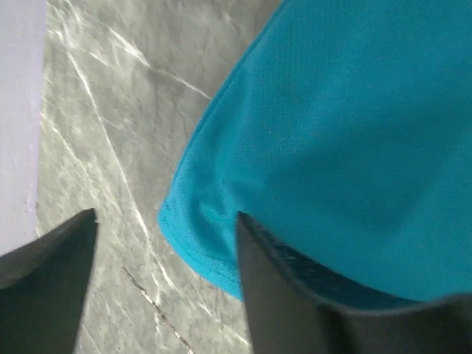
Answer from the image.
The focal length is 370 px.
Q: tool tip to the garment located at (368, 141), distance please
I need it in cm. Tell me briefly.
A: The garment located at (368, 141) lies roughly 7.8 cm from the fingertips.
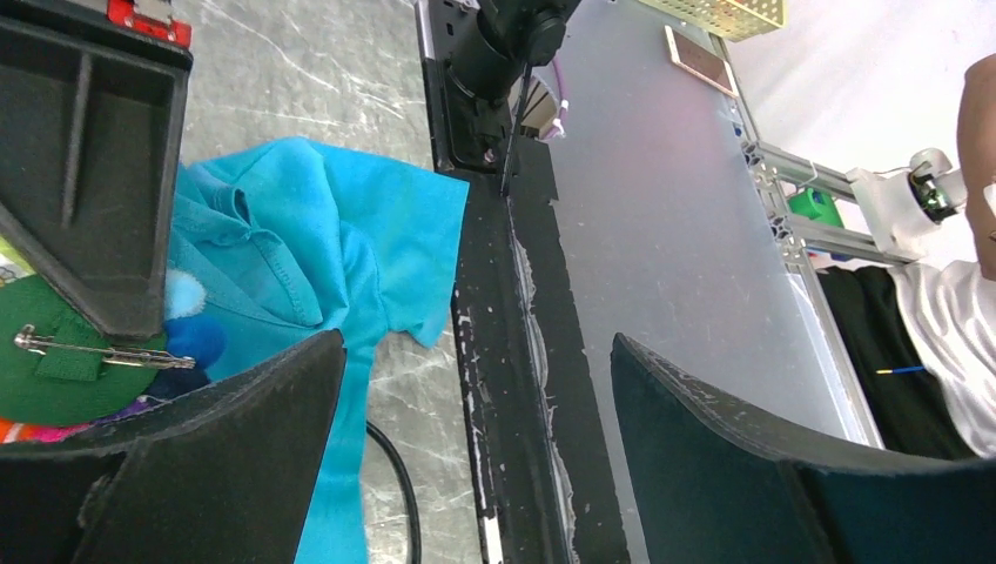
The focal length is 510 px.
Q: tool tip to the garment located at (316, 237), distance please
I need it in cm. Tell me briefly.
A: The garment located at (316, 237) lies roughly 17.7 cm from the fingertips.
